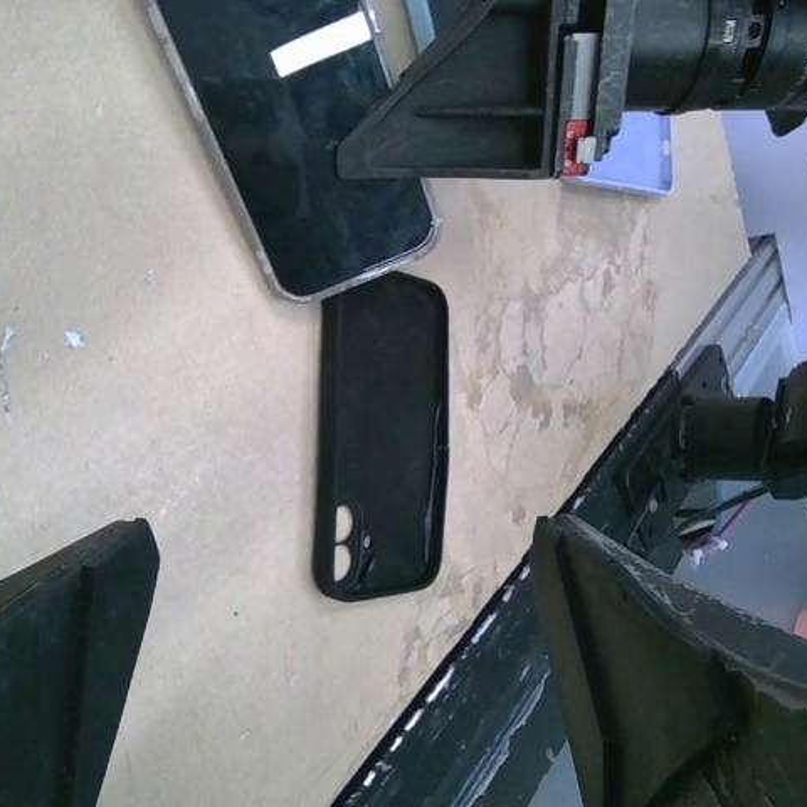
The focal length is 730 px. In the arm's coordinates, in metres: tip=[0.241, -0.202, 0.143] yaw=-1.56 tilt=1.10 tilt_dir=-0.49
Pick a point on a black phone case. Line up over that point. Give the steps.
Black phone case: pixel (385, 320)
Spot straight below the gripper: (87, 502)
Error right in the picture ≈ 0.137 m
Error up in the picture ≈ 0.082 m
Picture right, in the arm's axes = (cos(yaw), sin(yaw)) = (cos(-1.56), sin(-1.56)) = (0.011, -1.000)
Picture up, in the arm's axes = (-sin(yaw), cos(yaw)) = (1.000, 0.011)
Move = error right × picture right + error up × picture up = 0.137 × (0.011, -1.000) + 0.082 × (1.000, 0.011) = (0.084, -0.136) m
Target = tip + move = (0.241, -0.202) + (0.084, -0.136) = (0.325, -0.338) m
Distance to move = √(0.084² + (-0.136)²) = 0.160 m
Lined up before the move (within 0.02 m)? 0.160 ≥ 0.02, so no
